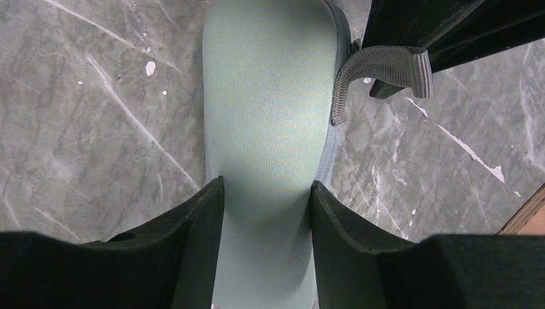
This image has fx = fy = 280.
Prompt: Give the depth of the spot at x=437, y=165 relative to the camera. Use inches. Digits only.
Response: 9.2

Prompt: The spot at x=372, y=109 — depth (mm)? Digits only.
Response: 205

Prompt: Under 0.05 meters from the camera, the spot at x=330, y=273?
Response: No.

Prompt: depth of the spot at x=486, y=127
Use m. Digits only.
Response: 0.237

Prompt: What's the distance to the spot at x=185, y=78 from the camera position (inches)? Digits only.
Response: 6.6

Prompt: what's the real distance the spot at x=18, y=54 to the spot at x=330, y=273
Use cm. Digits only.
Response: 18.5

